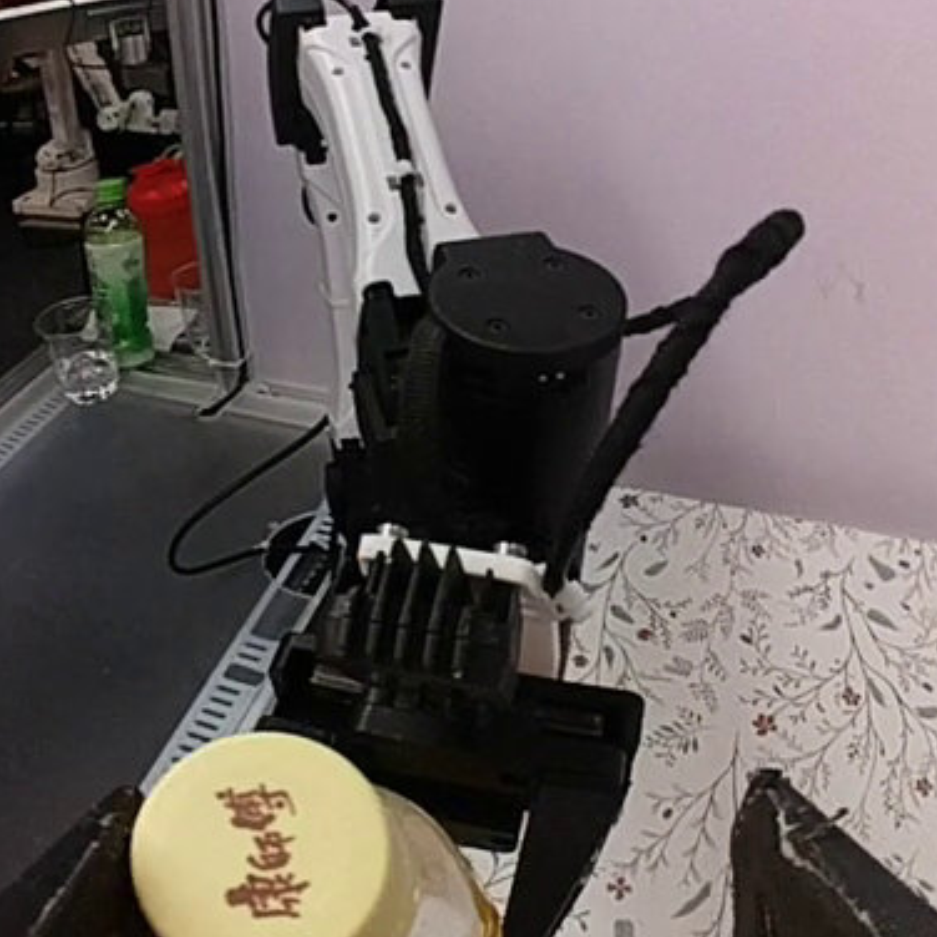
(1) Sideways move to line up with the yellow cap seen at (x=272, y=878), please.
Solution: 18mm to the left
